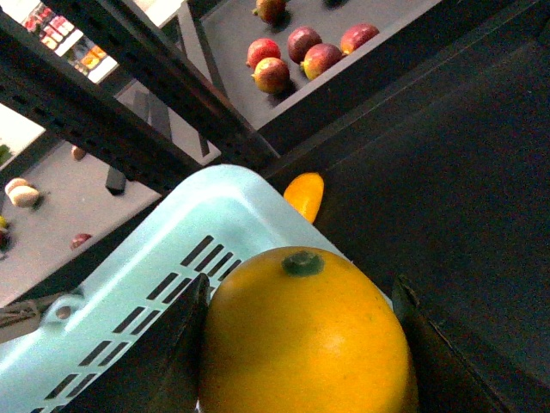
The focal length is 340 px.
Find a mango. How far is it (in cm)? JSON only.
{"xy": [301, 345], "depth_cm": 6.9}
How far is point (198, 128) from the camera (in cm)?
54.4
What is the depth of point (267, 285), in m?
0.08
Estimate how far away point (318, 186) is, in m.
0.59
